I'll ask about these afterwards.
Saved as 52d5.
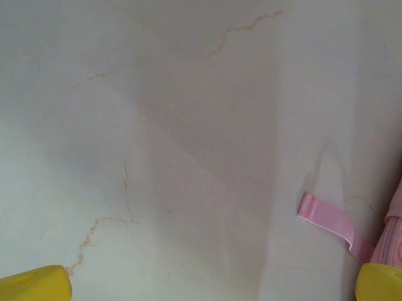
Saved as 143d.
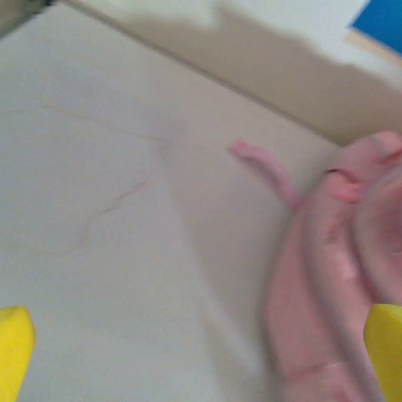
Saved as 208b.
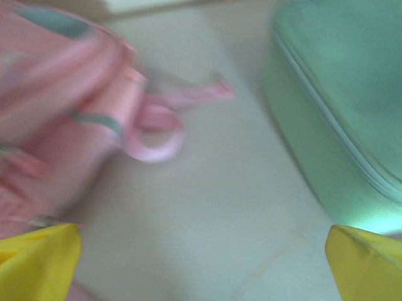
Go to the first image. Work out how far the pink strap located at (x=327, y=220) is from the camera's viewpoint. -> 29.4 cm.
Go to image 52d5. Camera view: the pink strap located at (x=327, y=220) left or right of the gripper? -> Right.
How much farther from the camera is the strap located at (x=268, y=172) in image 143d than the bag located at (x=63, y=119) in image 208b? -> 17.0 cm.
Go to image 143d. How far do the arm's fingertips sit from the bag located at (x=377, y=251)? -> 20.4 cm.
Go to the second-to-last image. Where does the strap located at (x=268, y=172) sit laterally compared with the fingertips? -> 8.6 cm right.
